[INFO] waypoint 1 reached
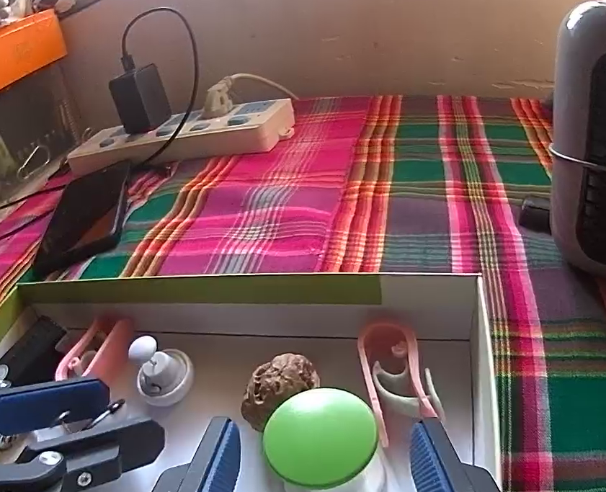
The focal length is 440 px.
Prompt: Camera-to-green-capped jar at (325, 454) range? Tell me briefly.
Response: Approximately 11.1 cm.

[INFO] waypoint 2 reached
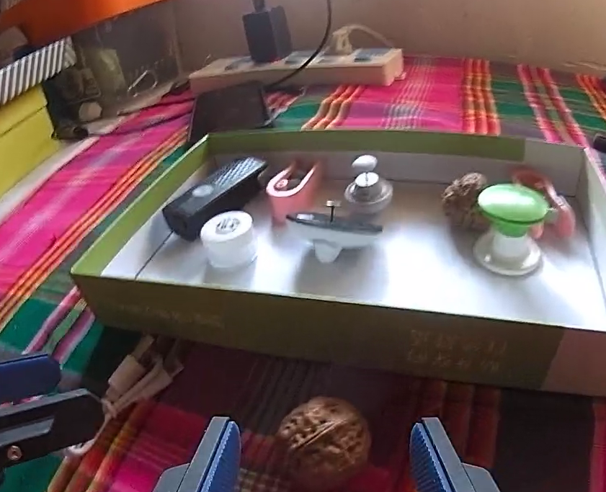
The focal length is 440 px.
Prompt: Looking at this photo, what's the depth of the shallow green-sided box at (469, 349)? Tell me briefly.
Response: Approximately 13.7 cm.

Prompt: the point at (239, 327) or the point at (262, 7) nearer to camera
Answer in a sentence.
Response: I'd say the point at (239, 327).

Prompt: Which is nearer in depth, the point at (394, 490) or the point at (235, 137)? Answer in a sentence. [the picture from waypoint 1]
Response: The point at (394, 490) is closer.

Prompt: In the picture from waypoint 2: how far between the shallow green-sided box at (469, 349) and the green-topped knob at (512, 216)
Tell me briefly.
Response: Looks like 7.1 cm.

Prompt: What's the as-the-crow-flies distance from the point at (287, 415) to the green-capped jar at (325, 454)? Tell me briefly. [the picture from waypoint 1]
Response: approx 1.8 cm

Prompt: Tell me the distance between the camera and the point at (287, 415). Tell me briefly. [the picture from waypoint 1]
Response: Maybe 12.3 cm.

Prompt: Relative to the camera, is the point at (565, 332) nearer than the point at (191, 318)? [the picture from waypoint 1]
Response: Yes

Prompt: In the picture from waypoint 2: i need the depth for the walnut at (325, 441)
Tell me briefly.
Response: Roughly 11.9 cm from the viewpoint.

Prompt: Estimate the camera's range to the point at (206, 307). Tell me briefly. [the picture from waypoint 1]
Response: 19.1 cm or so.

